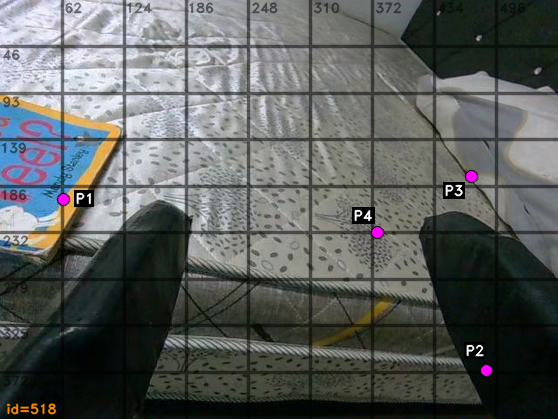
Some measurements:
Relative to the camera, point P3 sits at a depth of 69.1 centimeters.
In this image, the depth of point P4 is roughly 41.5 centimeters.
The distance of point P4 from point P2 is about 34.9 centimeters.
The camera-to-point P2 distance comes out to 7.3 centimeters.
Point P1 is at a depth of 26.6 centimeters.
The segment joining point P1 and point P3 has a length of 68.9 centimeters.
